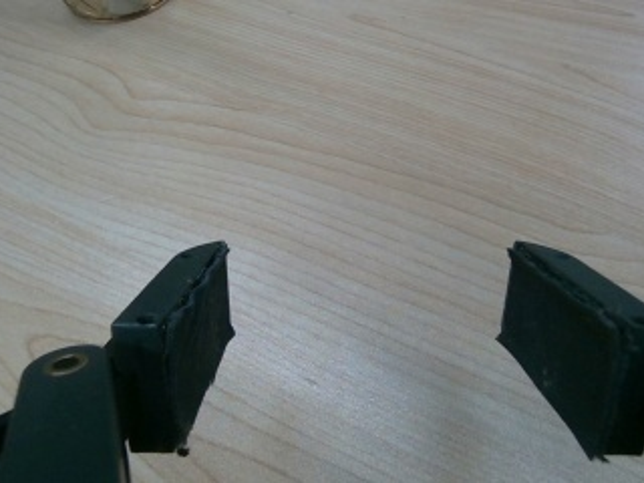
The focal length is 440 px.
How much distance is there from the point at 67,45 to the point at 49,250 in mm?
144

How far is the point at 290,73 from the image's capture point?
0.22m

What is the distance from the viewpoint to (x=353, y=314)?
0.15 meters

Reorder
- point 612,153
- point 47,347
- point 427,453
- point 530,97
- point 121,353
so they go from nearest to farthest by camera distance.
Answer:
point 121,353 < point 427,453 < point 47,347 < point 612,153 < point 530,97

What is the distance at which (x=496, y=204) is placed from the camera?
17.3 centimetres

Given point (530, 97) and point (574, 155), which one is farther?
point (530, 97)

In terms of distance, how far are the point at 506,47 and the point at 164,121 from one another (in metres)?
0.18

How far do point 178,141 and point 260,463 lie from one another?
14.2 cm

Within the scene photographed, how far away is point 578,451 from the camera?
125mm

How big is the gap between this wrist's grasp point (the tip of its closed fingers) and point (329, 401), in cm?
5.1

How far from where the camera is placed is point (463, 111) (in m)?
0.20

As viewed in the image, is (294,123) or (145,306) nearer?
(145,306)

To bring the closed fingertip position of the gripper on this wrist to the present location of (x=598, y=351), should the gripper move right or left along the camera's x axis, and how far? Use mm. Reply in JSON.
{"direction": "right", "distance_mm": 34}

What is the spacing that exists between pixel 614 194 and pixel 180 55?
0.22 metres

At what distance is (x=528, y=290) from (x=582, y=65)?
0.18m

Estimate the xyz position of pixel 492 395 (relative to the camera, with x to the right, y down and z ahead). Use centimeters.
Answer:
(5.3, 4.8, 13.4)

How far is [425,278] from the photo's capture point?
6.20 inches

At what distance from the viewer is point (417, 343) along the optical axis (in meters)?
0.14

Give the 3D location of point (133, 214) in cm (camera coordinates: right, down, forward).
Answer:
(-7.8, -1.1, 18.2)

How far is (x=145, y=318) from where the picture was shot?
0.227 ft

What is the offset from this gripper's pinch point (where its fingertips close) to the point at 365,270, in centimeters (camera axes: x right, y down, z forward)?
(0.5, 0.4, 4.9)

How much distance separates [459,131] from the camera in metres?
0.20

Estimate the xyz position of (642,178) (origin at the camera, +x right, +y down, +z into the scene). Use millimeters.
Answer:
(131, -26, 175)

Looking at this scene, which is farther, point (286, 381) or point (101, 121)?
point (101, 121)

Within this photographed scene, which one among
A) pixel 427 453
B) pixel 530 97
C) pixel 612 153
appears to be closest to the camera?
pixel 427 453

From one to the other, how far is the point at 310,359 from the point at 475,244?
7.5cm

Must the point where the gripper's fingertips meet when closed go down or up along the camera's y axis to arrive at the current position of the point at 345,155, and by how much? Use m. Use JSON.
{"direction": "up", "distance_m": 0.044}
